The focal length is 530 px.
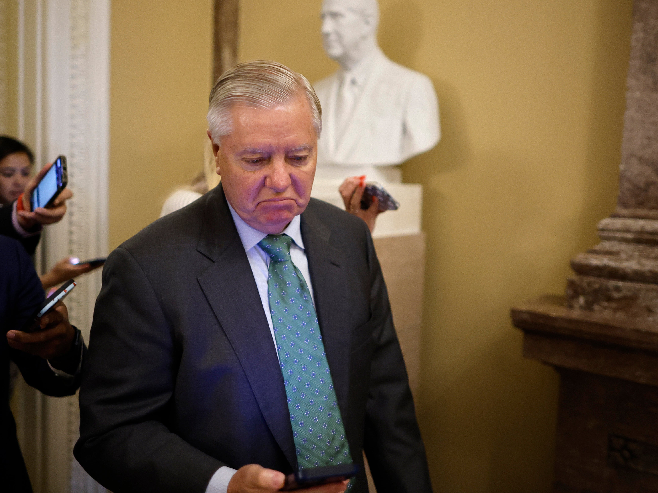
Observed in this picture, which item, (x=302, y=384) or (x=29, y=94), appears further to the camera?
(x=29, y=94)

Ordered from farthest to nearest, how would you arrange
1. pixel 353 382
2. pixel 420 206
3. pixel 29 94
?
pixel 420 206 → pixel 29 94 → pixel 353 382

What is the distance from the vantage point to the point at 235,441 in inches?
39.9

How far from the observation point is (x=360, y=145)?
266 centimetres

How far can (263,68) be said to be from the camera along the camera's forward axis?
992mm

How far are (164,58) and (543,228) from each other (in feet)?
8.00

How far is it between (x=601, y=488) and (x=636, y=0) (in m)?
1.90

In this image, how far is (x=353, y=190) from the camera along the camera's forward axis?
1.88 meters

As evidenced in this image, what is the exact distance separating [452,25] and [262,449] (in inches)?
101

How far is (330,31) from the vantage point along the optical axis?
2.59 m

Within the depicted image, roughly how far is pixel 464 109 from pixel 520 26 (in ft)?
1.58

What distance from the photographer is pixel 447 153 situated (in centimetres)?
297

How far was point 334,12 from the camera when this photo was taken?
2.56 meters

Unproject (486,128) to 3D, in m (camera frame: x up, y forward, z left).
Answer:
(0.63, 2.80, -0.84)

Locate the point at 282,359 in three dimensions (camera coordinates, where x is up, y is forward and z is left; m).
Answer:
(-0.23, 1.07, 0.09)

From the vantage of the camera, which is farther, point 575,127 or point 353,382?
point 575,127

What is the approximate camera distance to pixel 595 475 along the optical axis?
2.04 metres

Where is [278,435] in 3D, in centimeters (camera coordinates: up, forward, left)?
(-37, 103, 10)

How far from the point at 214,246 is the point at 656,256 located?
1.63 meters

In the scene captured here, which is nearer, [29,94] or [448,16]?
[29,94]

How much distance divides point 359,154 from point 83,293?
1552 mm

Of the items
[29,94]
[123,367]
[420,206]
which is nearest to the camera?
[123,367]

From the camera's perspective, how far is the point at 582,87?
2.50 metres
